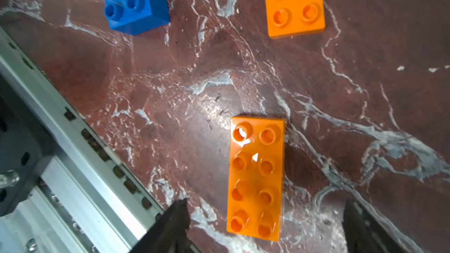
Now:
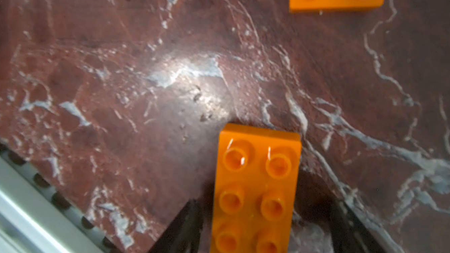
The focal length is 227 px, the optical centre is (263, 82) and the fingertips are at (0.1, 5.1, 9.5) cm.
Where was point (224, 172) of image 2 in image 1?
[233, 144]
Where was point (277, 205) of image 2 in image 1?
[269, 165]
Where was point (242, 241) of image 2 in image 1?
[247, 194]
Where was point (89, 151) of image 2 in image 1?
[150, 142]
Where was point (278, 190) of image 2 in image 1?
[268, 154]
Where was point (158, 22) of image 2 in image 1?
[193, 54]
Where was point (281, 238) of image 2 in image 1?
[273, 189]
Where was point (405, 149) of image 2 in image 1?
[362, 125]
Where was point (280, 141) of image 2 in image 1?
[269, 121]
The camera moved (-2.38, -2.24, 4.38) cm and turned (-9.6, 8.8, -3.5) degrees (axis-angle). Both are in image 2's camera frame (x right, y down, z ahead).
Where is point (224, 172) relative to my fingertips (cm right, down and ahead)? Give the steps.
Match in image 1: (233, 144)
Lens distortion: small
With the camera's turn undone = (233, 144) rotated by (9.6, -8.8, 3.5) degrees = (195, 103)
Parallax in y = 103 - 172 = -69 px
Pixels from centre = 103 - 82 = 21 px
Depth = (focal length · move down - pixels from centre · move ahead) / parallax = (227 · (-2.24) - 21 · 4.38) / (-69) = (-508.48 - 91.98) / (-69) = -600.46 / (-69) = 8.7 cm
Right of the camera ≈ -1.5 cm
Down from the camera ≈ 3.2 cm
Offset = (right, down, depth) - fingertips = (-1.5, 3.2, 8.7) - (0.1, 5.1, 9.5) = (-1.6, -1.9, -0.8) cm
Between the fingers? no
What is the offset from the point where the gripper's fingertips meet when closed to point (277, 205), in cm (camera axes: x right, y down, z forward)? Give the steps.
Match in image 1: (269, 165)
Lens distortion: small
With the camera's turn undone = (269, 165) rotated by (9.6, -8.8, 3.5) degrees = (231, 124)
Parallax in y = 124 - 205 = -81 px
Pixels from centre = 124 - 82 = 42 px
Depth = (focal length · move down - pixels from centre · move ahead) / parallax = (227 · (-2.24) - 42 · 4.38) / (-81) = (-508.48 - 183.96) / (-81) = -692.44 / (-81) = 8.5 cm
Right of the camera ≈ 0.5 cm
Down from the camera ≈ 4.4 cm
Offset = (right, down, depth) - fingertips = (0.5, 4.4, 8.5) - (0.1, 5.1, 9.5) = (0.4, -0.7, -1.0) cm
Between the fingers? maybe
